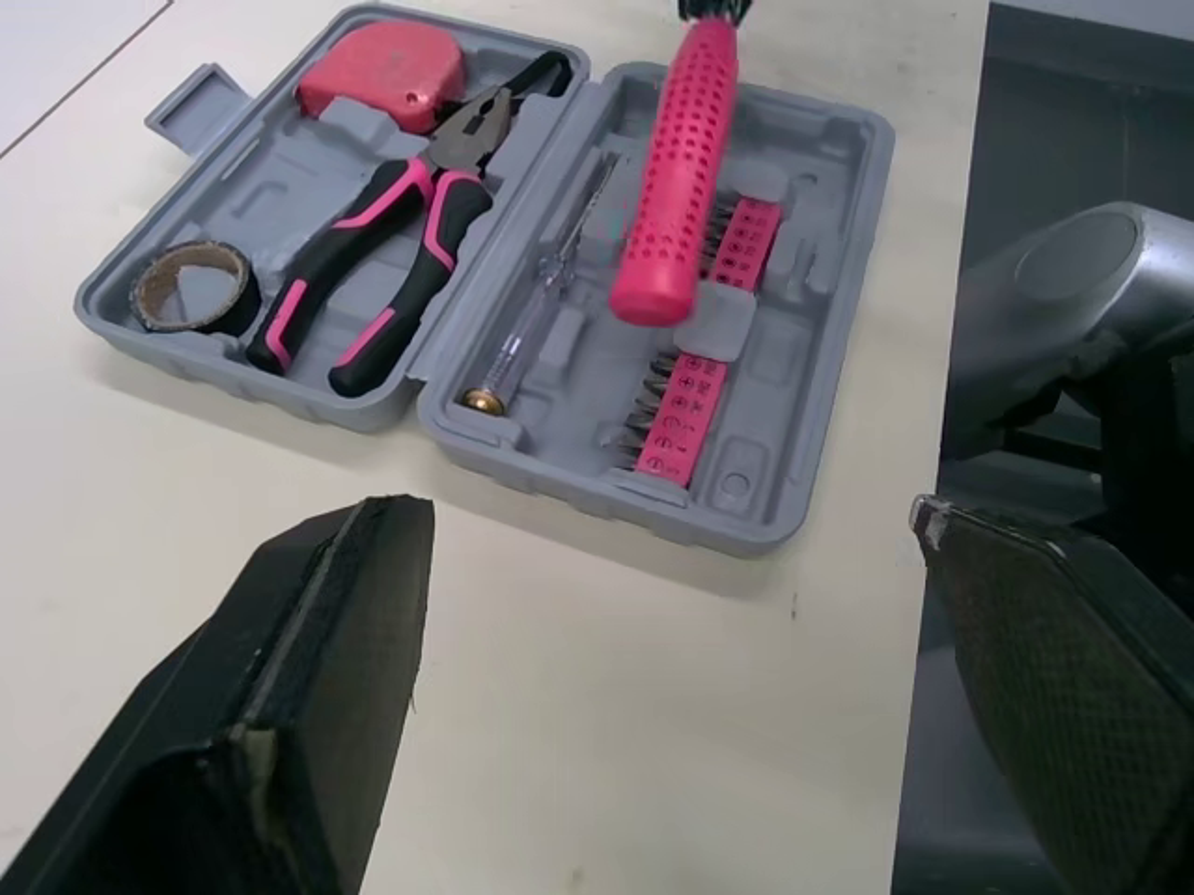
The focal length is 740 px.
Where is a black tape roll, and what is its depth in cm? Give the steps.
Location: (155, 288)
Opposite edges: (135, 284), (258, 289)
Span in pixels = √((258 − 135)² + (289 − 284)²) = 123 px
True span ≈ 4.1 cm
Distance = focal length × true span ÷ span in pixels = 740 × 4.1 ÷ 123 = 24.7 cm
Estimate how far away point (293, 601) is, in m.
0.064
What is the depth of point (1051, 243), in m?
0.391
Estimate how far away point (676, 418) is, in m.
0.222
